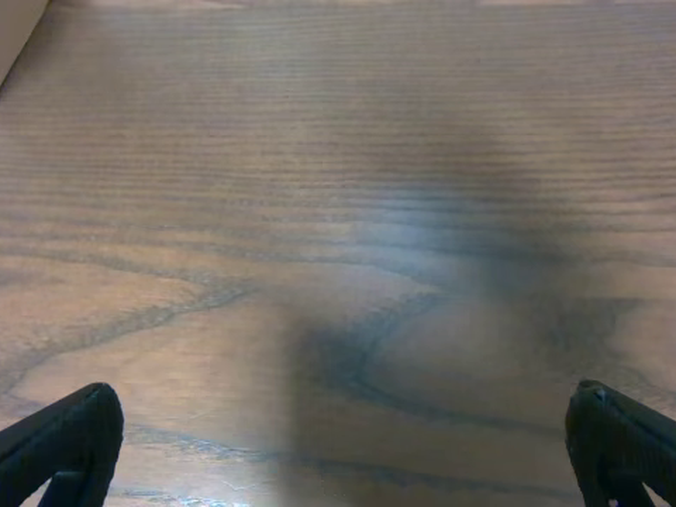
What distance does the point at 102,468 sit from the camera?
0.09 meters

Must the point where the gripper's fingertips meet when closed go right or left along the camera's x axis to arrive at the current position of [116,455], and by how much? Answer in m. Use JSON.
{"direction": "left", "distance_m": 0.047}

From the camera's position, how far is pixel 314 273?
0.20m

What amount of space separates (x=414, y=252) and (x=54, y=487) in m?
0.15

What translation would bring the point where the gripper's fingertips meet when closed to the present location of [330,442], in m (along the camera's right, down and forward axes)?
(-0.003, 0.036, 0.075)

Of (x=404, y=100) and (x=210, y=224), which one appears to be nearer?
(x=210, y=224)

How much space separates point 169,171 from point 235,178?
3.4cm

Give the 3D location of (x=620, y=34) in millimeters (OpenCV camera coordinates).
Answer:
(156, -121, 248)

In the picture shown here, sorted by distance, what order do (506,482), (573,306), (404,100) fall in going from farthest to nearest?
(404,100)
(573,306)
(506,482)

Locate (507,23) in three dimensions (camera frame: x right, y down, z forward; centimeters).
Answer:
(9.6, -13.0, 25.5)

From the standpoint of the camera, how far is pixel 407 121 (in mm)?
230

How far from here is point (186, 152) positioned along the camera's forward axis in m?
0.23

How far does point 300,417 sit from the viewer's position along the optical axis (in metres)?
0.17

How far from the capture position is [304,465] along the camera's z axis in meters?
0.17

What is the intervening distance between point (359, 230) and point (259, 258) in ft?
0.15

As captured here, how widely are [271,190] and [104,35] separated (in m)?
0.15

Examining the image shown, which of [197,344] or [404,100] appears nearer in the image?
[197,344]

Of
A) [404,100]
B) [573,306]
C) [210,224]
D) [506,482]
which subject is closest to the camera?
[506,482]

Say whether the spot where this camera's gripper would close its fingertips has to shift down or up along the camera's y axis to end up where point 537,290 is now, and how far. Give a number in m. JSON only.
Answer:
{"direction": "up", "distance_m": 0.019}

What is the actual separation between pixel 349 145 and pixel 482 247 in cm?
8.1

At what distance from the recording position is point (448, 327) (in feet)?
0.61

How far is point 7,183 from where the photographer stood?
227mm

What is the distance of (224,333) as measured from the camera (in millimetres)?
190

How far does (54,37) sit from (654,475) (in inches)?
13.36

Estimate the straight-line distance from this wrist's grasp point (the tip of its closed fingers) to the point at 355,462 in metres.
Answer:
0.08

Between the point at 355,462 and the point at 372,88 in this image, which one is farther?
the point at 372,88

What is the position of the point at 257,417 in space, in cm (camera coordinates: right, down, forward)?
(-3.1, 6.3, 17.5)
